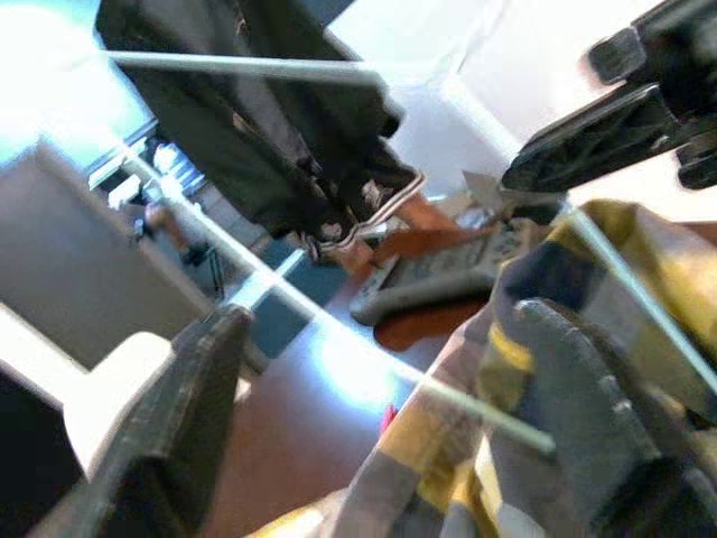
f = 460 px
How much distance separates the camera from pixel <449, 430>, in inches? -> 11.0 in
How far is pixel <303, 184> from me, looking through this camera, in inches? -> 39.9 in
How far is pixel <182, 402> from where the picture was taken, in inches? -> 2.9 in
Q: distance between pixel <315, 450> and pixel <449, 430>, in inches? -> 8.0 in
